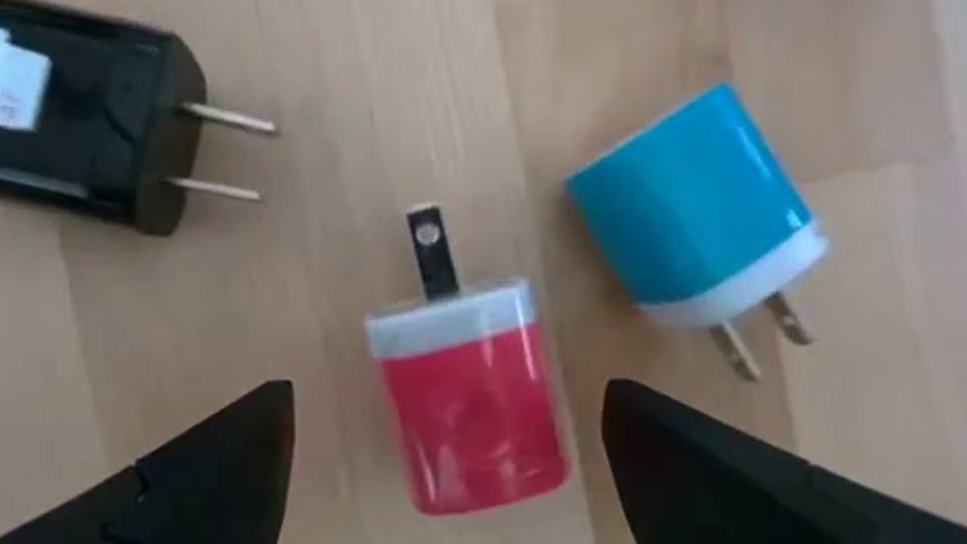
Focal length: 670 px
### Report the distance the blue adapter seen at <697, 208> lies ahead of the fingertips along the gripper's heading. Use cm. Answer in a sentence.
I'd say 1.3 cm.

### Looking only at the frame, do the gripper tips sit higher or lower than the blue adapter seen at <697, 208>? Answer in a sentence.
In the frame, the gripper tips appear lower than the blue adapter seen at <697, 208>.

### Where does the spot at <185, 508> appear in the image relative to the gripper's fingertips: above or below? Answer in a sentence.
In the image, the spot at <185, 508> is below the gripper's fingertips.

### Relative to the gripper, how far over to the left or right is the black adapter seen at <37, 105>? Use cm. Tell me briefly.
Close to 6.3 cm left.

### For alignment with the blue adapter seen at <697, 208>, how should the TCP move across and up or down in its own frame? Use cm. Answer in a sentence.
Go 4.0 cm right and 3.1 cm up.

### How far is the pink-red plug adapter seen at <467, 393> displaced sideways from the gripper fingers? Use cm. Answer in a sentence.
It comes to 0.1 cm right.

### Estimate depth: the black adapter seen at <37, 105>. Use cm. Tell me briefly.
Somewhere near 9.6 cm.

